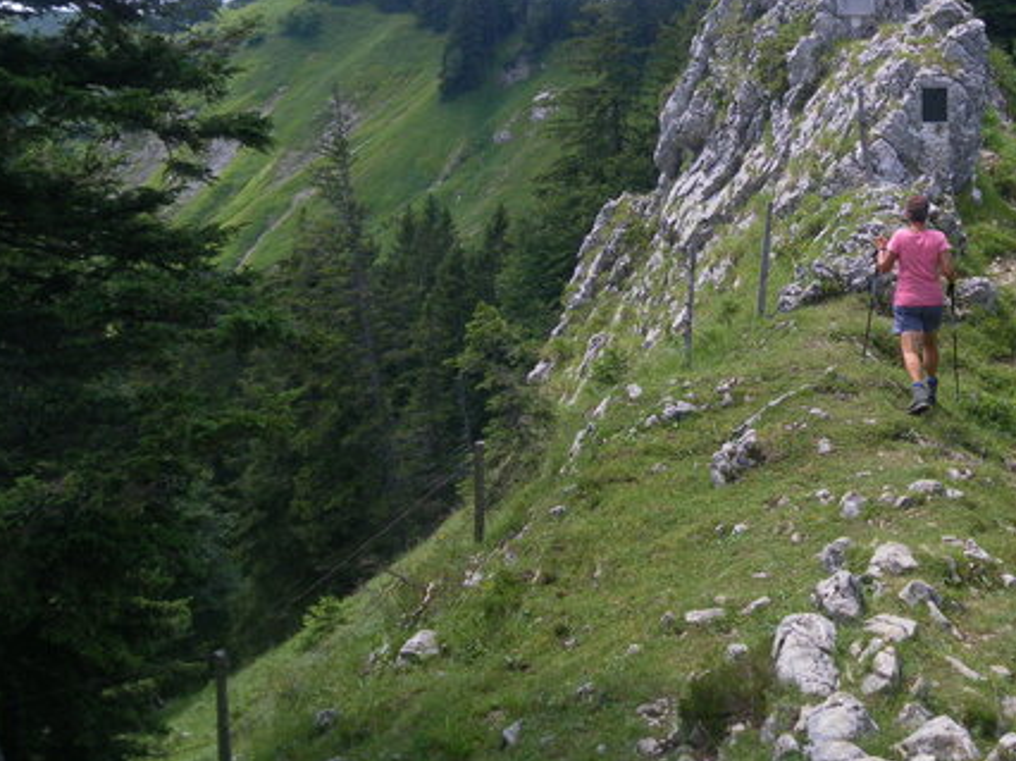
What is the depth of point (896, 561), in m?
6.433
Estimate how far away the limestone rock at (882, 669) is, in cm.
535.0
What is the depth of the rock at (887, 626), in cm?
580.0
